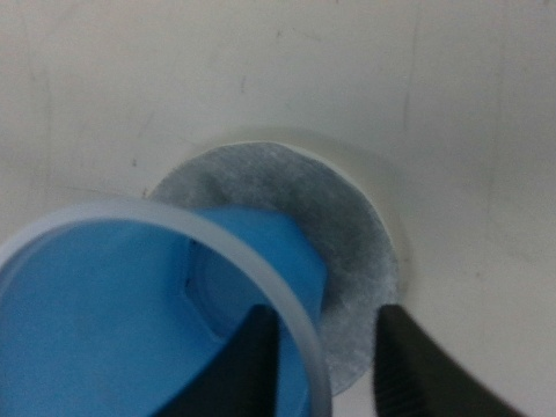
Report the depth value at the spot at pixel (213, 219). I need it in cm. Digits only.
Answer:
14.8
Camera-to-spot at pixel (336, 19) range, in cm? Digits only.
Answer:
14.5
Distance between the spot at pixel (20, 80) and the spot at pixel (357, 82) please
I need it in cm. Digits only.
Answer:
10.4
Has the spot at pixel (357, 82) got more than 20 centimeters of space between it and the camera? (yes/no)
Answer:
No.
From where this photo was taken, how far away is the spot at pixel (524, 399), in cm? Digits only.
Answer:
14.7
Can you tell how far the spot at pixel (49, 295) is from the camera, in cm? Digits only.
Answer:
14.8
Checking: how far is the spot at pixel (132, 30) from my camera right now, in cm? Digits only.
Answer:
15.6
